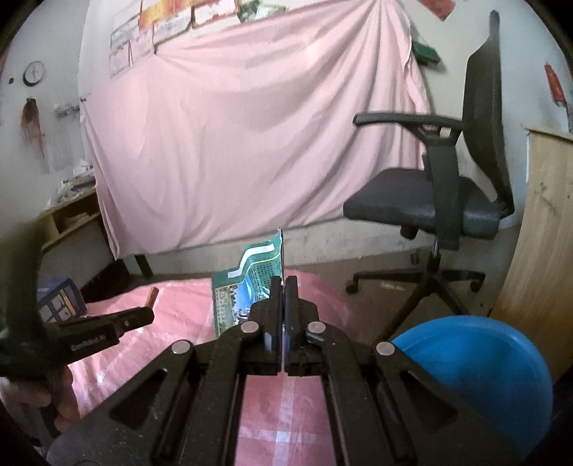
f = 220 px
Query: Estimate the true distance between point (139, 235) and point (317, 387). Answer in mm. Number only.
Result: 1328
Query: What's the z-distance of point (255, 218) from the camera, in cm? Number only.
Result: 108.2
